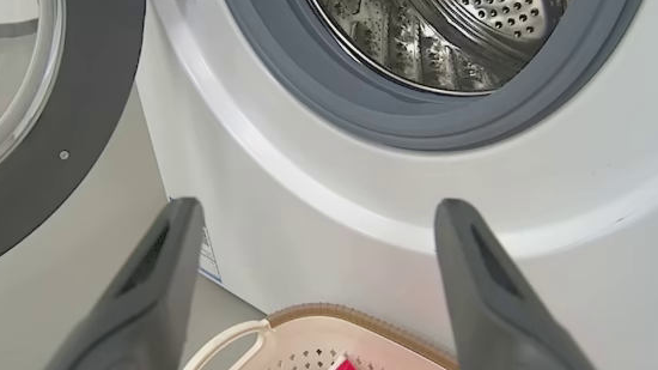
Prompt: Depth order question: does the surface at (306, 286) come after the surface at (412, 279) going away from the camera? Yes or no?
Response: Yes.

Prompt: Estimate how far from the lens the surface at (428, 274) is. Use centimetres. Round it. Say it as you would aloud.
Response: Forty-eight centimetres.

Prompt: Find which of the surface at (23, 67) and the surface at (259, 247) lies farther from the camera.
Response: The surface at (259, 247).

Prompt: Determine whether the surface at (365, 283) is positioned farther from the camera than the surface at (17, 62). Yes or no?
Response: Yes.

